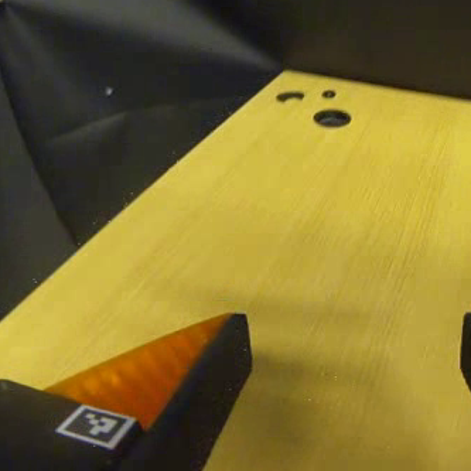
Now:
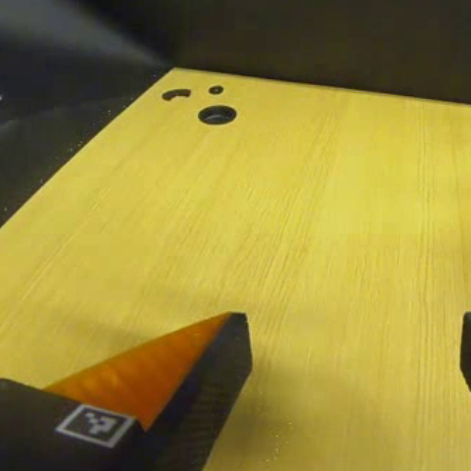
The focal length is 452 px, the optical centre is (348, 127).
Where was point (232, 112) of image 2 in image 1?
[346, 116]
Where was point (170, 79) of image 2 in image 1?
[283, 82]
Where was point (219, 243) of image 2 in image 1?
[338, 242]
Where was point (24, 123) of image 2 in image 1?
[131, 117]
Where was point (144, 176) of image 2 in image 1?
[262, 173]
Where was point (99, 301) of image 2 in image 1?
[215, 293]
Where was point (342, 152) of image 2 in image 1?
[456, 160]
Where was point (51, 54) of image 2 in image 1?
[164, 51]
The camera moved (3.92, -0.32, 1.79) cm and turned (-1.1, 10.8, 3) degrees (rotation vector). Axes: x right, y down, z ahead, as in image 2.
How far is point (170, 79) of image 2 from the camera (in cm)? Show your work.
Same point in image 1: (283, 82)
Lens distortion: too large to triangulate
Estimated depth: about 72.8 cm
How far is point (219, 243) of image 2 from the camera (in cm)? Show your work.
Same point in image 1: (338, 242)
Lens distortion: too large to triangulate
Estimated depth: about 41.3 cm
